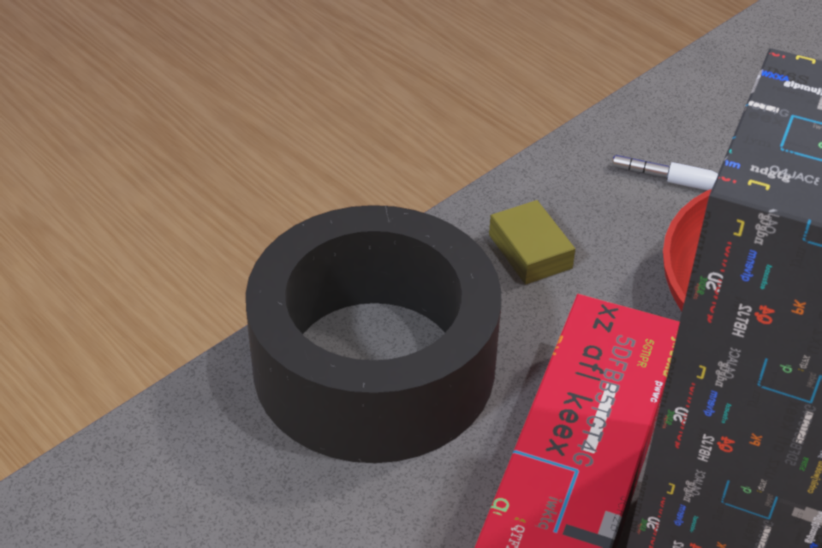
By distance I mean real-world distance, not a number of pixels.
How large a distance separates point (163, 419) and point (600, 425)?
0.19 m

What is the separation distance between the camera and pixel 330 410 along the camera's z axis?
0.56 metres

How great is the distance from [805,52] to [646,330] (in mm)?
284

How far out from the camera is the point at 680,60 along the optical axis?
781 mm

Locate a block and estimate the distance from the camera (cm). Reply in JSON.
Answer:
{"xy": [532, 241], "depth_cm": 65.5}

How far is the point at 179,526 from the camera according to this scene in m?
0.56

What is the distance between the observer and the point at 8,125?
2.12 metres

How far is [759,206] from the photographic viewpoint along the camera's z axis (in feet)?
1.19

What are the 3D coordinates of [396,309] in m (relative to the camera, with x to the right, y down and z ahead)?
(-0.007, 0.017, 0.643)

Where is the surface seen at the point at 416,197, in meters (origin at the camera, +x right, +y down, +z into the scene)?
(0.008, -0.114, 2.017)

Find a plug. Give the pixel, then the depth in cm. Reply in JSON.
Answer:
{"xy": [671, 172], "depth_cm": 70.0}

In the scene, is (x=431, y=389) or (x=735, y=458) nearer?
(x=735, y=458)

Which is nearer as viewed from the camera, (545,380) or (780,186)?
(780,186)

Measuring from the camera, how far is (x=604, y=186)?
0.70 m

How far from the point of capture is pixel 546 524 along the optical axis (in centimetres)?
51.5

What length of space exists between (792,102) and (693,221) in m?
0.26

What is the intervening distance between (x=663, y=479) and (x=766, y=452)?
42mm

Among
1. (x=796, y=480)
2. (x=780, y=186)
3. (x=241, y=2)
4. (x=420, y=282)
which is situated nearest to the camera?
(x=780, y=186)

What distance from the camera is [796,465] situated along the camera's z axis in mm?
424
